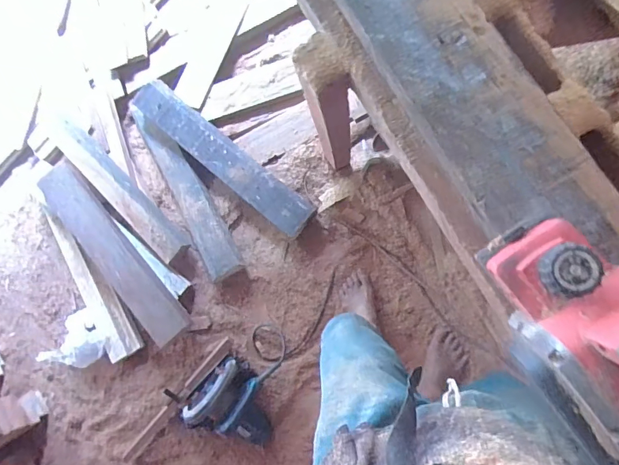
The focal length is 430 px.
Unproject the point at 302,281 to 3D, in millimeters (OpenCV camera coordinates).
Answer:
(-20, 139, 1223)

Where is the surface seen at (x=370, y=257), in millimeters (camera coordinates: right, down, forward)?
(168, 69, 1197)

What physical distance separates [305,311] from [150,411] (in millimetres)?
536

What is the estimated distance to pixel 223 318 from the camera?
3.996 ft

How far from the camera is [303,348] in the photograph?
3.995ft

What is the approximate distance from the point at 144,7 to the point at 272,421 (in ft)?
4.031

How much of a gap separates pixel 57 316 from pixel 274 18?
3.578 ft

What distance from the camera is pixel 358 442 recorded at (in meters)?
0.437

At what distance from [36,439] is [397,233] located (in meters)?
1.176

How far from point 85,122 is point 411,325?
106.5cm

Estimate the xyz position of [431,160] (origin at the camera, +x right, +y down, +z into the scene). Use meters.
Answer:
(0.137, -0.080, 0.485)

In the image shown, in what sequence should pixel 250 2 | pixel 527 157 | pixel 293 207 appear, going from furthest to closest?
pixel 250 2 > pixel 293 207 > pixel 527 157

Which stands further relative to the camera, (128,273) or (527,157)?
(128,273)

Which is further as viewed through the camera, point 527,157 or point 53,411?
point 53,411

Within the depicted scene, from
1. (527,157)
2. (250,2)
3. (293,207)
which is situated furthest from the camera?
(250,2)

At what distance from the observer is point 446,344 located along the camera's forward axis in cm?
114.9

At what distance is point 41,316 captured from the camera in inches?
50.54

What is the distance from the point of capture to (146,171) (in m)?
1.263

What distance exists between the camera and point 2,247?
1.291 m

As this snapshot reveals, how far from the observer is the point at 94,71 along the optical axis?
3.991ft

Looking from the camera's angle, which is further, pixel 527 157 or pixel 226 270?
pixel 226 270

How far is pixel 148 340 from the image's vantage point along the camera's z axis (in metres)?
1.204

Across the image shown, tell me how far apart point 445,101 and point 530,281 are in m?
0.195
